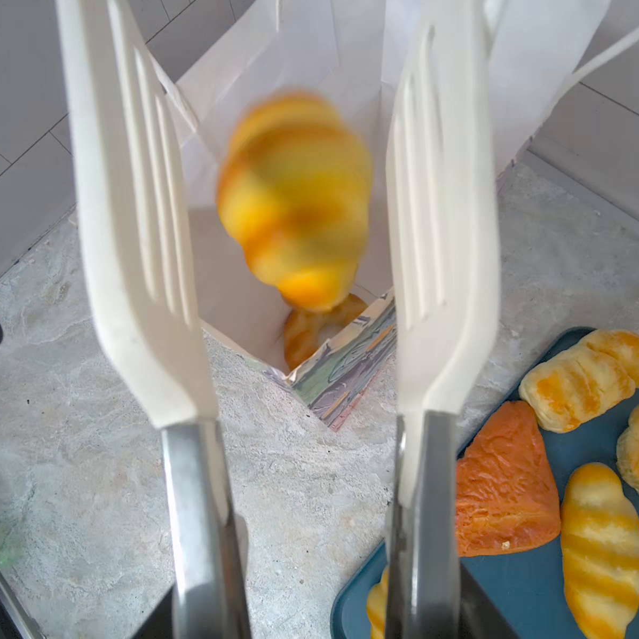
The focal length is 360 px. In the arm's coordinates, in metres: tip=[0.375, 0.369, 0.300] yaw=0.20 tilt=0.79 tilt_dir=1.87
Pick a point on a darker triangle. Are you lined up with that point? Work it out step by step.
Darker triangle: at (505, 486)
Going straight down, the gripper lands at: (342, 491)
Error right in the image: about 0.139 m
Error up in the image: about 0.006 m
Image right, in the arm's axes = (cos(yaw), sin(yaw)) = (cos(0.20), sin(0.20)) = (0.980, 0.199)
Image up, in the arm's axes = (-sin(yaw), cos(yaw)) = (-0.199, 0.980)
Move = error right * image right + error up * image up = 0.139 * (0.980, 0.199) + 0.006 * (-0.199, 0.980) = (0.135, 0.034) m
Goal = tip + move = (0.375, 0.369) + (0.135, 0.034) = (0.510, 0.403) m
Distance to move = sqrt(0.135^2 + 0.034^2) = 0.139 m
Lined up (within 0.02 m)? 0.139 >= 0.02, so no
